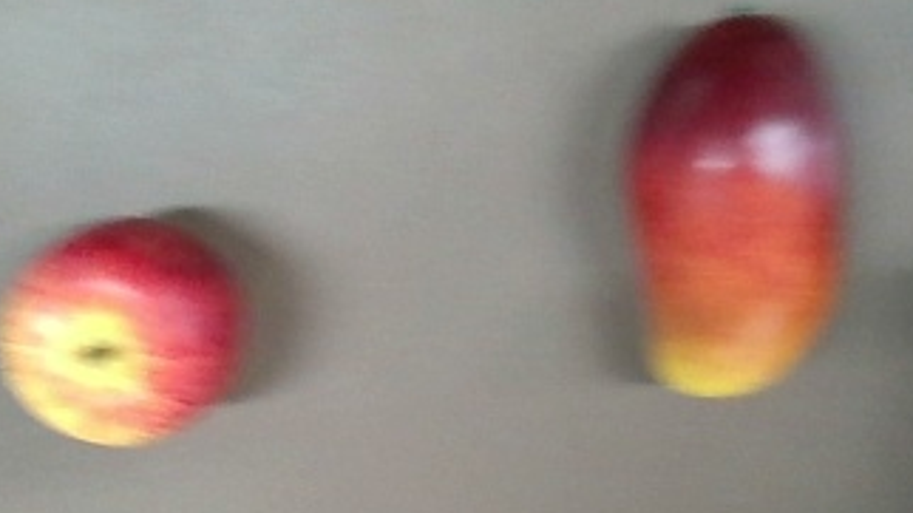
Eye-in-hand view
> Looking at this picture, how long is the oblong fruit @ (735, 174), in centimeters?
12 centimeters
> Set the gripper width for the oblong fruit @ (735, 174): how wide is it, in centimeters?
6 centimeters
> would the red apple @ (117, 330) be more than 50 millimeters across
Yes
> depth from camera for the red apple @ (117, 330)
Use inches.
13 inches
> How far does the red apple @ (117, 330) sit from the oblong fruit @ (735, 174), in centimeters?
19 centimeters
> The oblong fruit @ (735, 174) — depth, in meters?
0.32 meters
